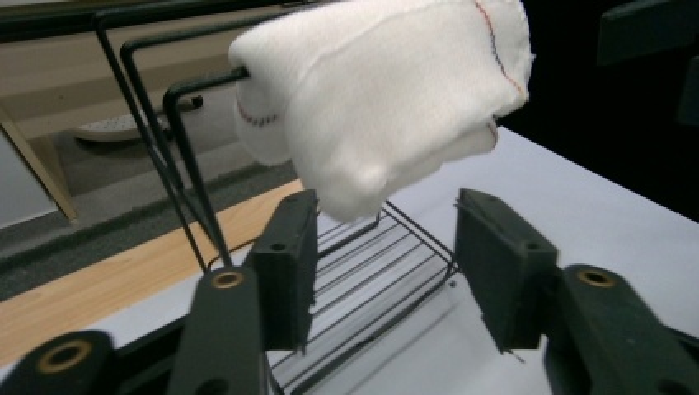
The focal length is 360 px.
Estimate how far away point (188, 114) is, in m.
1.83
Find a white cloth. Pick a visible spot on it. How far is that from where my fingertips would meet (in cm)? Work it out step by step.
Where the fingertips would meet: at (380, 221), depth ~ 11.4 cm
White cloth: at (386, 78), depth ~ 14.0 cm
Forward = object depth - fingertip depth = 14.0 - 11.4 = 2.6 cm
Right of the fingertips ~ 0.5 cm
Down from the fingertips ~ -5.4 cm
Distance = sqrt(forward**2 + right**2 + down**2) = sqrt(2.6**2 + 0.5**2 + (-5.4)**2) = 6.0 cm
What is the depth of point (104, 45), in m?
0.18
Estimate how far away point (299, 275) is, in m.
0.08
